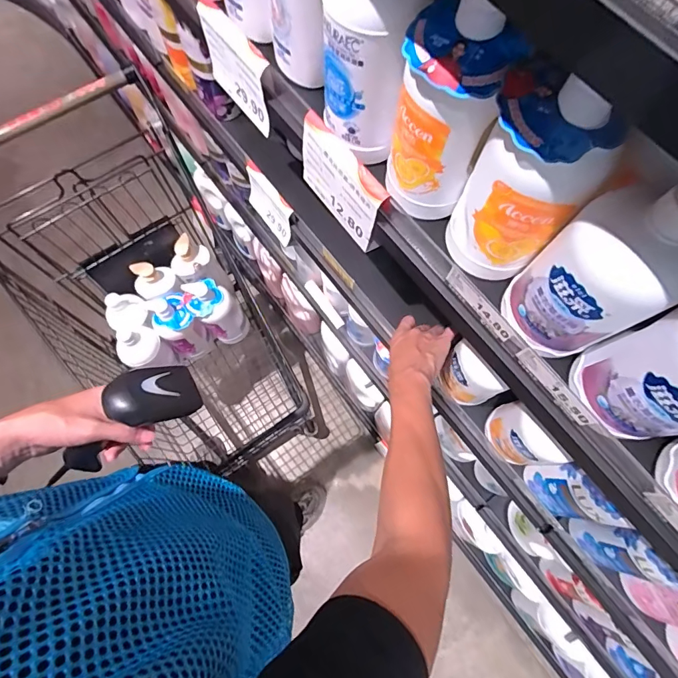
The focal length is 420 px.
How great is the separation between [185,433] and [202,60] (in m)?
0.821

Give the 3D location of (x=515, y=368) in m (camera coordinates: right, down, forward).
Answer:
(0.188, 0.032, 0.446)

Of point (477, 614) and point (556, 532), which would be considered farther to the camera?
point (477, 614)

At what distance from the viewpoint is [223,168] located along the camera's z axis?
1173 mm

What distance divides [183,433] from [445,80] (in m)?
0.994

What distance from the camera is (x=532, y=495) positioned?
65.4 centimetres

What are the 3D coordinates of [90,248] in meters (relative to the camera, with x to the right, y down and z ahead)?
(-0.549, -0.200, 0.921)

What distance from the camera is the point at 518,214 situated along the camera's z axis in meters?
0.343

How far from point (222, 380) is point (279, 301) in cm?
41.7

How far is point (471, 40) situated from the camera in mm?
304

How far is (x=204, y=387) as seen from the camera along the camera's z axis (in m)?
1.635

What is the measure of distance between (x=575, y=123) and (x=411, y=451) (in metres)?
0.319

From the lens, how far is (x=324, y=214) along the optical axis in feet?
3.002

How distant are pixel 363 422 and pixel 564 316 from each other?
1.210 meters

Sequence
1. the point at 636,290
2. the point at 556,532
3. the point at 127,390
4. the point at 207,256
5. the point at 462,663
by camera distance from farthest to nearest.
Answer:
1. the point at 462,663
2. the point at 207,256
3. the point at 556,532
4. the point at 127,390
5. the point at 636,290

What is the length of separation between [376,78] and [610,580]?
75.4 centimetres

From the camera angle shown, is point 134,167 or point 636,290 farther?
point 134,167

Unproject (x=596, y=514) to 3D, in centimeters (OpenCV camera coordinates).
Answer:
(32.8, 22.4, 53.2)

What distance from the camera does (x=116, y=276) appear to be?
1014 mm

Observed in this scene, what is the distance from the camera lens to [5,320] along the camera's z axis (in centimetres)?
166.2

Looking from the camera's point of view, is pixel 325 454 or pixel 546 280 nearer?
pixel 546 280

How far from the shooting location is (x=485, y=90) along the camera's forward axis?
306mm

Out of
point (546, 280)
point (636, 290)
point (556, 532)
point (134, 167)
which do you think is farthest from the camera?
point (134, 167)
